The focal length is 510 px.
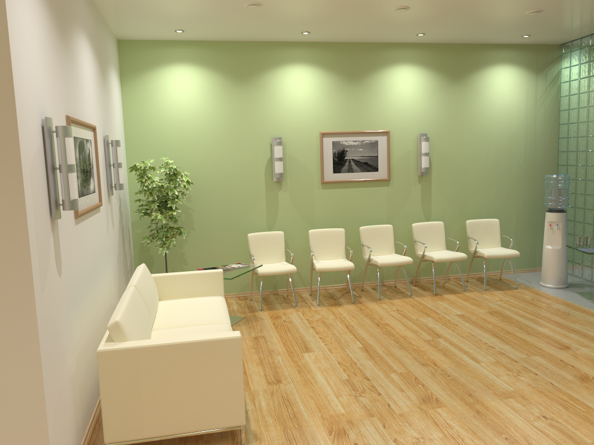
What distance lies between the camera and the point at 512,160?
7.55 meters

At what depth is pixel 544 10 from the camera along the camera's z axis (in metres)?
5.60

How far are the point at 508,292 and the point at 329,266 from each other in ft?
7.95

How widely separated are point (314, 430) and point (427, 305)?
3.16 metres

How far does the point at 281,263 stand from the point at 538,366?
330 cm

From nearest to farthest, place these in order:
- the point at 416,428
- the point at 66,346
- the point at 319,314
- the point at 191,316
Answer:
the point at 66,346 < the point at 416,428 < the point at 191,316 < the point at 319,314

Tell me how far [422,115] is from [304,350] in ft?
12.8

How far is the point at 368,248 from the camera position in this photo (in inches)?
275

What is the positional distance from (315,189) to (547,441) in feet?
14.4

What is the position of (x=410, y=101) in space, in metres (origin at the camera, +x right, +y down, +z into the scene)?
(1.57, -1.68, 7.13)

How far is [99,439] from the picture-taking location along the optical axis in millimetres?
3477

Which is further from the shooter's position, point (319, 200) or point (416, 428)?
point (319, 200)

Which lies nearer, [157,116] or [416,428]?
[416,428]

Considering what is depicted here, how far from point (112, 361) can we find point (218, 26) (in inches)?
162

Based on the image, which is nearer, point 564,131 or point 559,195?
point 559,195

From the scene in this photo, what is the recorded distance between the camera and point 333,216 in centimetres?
711

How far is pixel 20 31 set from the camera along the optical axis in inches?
102

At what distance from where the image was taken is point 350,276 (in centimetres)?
725

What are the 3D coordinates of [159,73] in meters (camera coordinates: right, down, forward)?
(-1.72, -1.86, 6.44)

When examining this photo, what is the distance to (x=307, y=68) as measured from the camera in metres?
6.79

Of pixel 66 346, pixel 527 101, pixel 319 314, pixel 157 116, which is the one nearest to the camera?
pixel 66 346

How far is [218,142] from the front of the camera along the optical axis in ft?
21.9

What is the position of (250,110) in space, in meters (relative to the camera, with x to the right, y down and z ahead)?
(-0.61, -1.46, 6.71)
